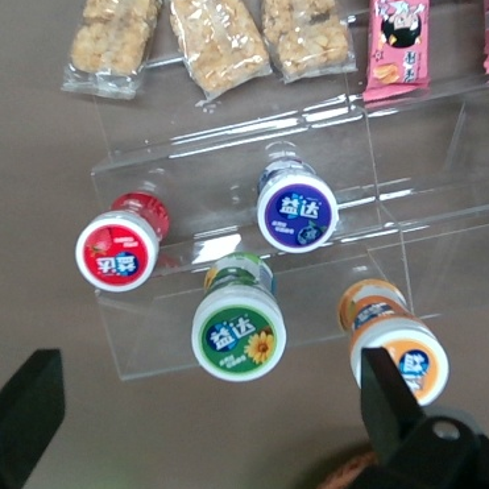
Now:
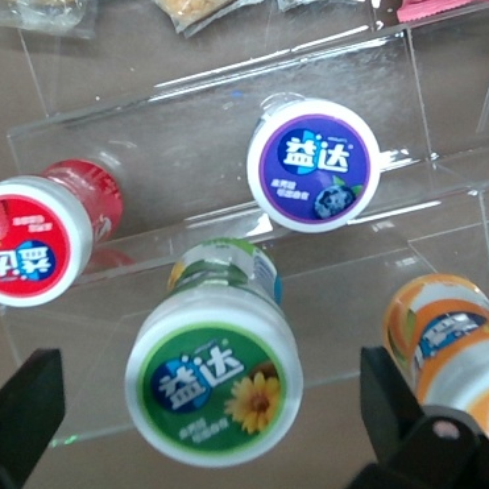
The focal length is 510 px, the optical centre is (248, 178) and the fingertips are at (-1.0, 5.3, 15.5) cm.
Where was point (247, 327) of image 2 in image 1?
[257, 308]
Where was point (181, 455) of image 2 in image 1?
[219, 374]
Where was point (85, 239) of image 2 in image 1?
[155, 251]
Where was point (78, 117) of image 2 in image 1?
[138, 162]
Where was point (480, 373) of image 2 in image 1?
[379, 336]
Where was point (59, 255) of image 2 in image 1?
[141, 261]
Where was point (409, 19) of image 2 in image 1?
[370, 99]
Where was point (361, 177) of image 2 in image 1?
[326, 221]
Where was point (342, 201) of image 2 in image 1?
[313, 234]
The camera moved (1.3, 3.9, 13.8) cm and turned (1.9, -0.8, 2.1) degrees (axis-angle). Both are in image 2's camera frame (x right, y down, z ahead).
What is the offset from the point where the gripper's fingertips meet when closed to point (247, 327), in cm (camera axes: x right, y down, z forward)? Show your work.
Same point in image 1: (257, 308)
Lens distortion: small, but the parallax is too slight for a reliable depth
Depth ≈ 15.4 cm
Right of the camera = (x − centre x) × depth ÷ focal length = (247 − 248) × 15.4 ÷ 510 = 0.0 cm
Down from the camera = (y − centre y) × depth ÷ focal length = (327 − 178) × 15.4 ÷ 510 = 4.5 cm
Offset = (right, down, depth) − fingertips = (0.0, 4.5, 15.4) − (-1.0, 5.3, 15.5) = (1.0, -0.8, -0.1) cm
If I closed now, would that point be between the fingertips? yes
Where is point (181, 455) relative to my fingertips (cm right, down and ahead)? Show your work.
Same point in image 1: (219, 374)
Lens distortion: small
With the camera's turn undone = (219, 374) rotated by (-1.9, 0.8, -2.1) degrees = (233, 394)
Parallax in y = 394 − 455 = -61 px
Pixels from centre = 394 − 178 = 216 px
Depth = (focal length × move down − pixels from centre × move ahead) ÷ parallax = (510 × 3.9 − 216 × 13.8) ÷ (-61) = (1989 − 2980.8) ÷ (-61) = -991.8 ÷ (-61) = 16.3 cm
Right of the camera = (x − centre x) × depth ÷ focal length = (181 − 248) × 16.3 ÷ 510 = -2.1 cm
Down from the camera = (y − centre y) × depth ÷ focal length = (455 − 178) × 16.3 ÷ 510 = 8.9 cm
Offset = (right, down, depth) − fingertips = (-2.1, 8.9, 16.3) − (-1.0, 5.3, 15.5) = (-1.1, 3.6, 0.8) cm
If I closed now, would that point be between the fingertips? no
